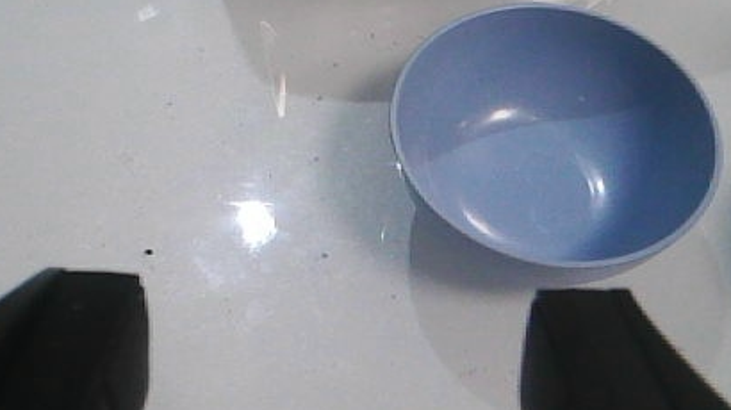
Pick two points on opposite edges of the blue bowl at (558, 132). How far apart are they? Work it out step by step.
True span: about 13.3 cm
Edge pixels: (396, 84), (714, 190)
Apparent span = sqrt((714 - 396)^2 + (190 - 84)^2) = 335 px
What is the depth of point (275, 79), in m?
0.448
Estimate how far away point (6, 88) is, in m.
0.444
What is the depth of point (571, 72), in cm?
41.3
